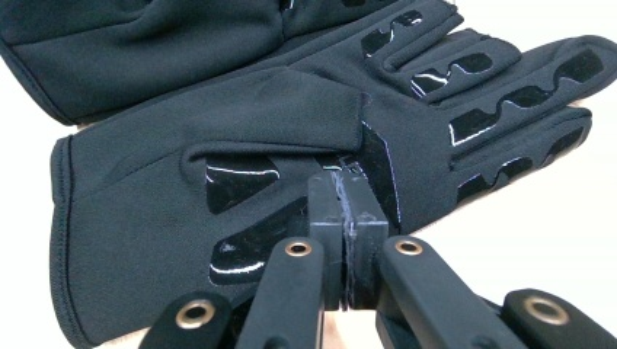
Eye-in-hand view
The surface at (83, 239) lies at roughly 12.3 centimetres from the camera.
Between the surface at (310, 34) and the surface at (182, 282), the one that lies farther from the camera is the surface at (310, 34).
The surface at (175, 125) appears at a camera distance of 15.9 centimetres.
